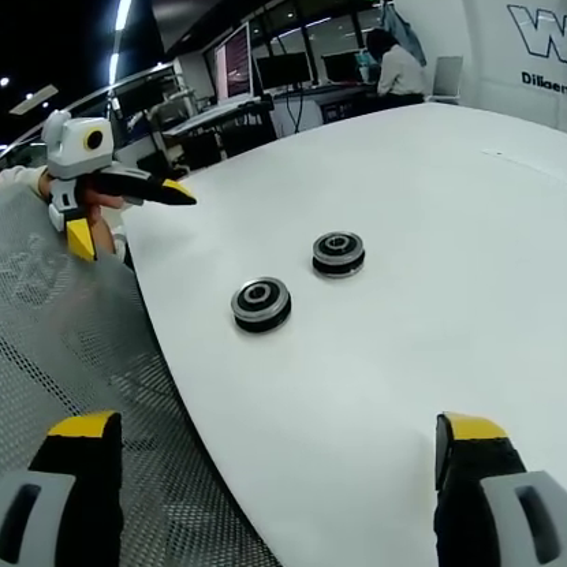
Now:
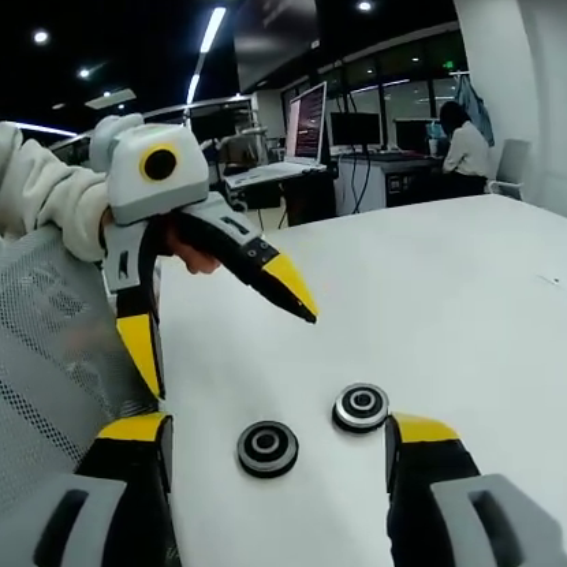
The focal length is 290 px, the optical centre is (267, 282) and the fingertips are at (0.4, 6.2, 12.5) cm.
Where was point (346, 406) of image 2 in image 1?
[322, 249]
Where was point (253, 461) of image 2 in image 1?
[248, 312]
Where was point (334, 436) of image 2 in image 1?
[318, 281]
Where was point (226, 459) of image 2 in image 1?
[222, 327]
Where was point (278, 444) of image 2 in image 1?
[269, 292]
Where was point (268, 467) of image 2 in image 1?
[264, 315]
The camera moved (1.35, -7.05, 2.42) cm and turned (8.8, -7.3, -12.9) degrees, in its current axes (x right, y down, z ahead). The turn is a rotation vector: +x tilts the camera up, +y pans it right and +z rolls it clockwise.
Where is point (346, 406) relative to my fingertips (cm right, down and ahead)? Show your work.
Match in image 1: (322, 249)
Lens distortion: too large to triangulate
Estimated depth ≈ 19.7 cm
Right of the camera ≈ 5.8 cm
Down from the camera ≈ 9.3 cm
Offset = (right, down, depth) - fingertips = (5.8, 9.3, 19.7) - (0.4, 6.2, 12.5) = (5.4, 3.1, 7.2) cm
Would closing now pinch that exact spot? no
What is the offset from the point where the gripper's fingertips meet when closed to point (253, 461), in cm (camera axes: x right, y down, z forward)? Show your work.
Match in image 1: (248, 312)
Lens distortion: too large to triangulate
Estimated depth ≈ 17.0 cm
Right of the camera ≈ -1.0 cm
Down from the camera ≈ 12.1 cm
Offset = (right, down, depth) - fingertips = (-1.0, 12.1, 17.0) - (0.4, 6.2, 12.5) = (-1.4, 5.9, 4.5) cm
Would closing now pinch that exact spot? no
